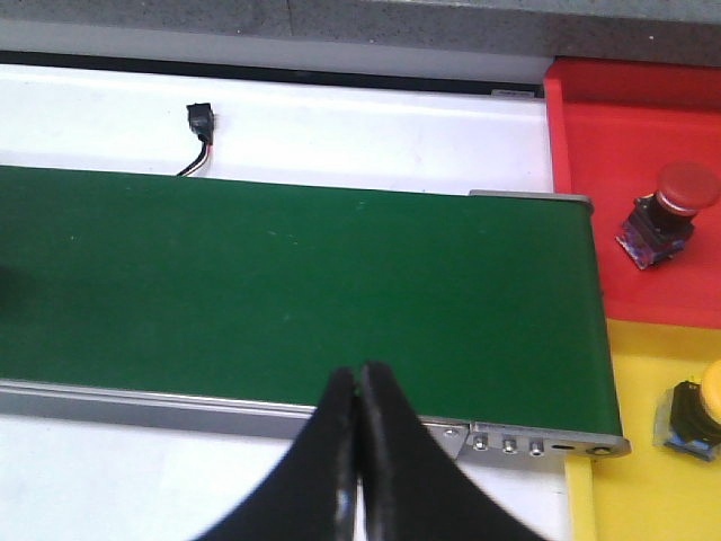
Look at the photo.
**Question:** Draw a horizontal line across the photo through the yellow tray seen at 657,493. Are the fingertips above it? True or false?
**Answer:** True

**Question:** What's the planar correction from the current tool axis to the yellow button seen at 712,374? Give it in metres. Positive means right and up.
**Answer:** [0.180, -0.087]

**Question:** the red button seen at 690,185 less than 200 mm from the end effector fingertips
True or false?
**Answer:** False

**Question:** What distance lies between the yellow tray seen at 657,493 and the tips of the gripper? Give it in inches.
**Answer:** 11.4

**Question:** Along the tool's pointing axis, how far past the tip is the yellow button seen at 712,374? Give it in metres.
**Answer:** 0.153

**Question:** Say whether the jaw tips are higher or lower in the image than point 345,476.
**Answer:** Higher

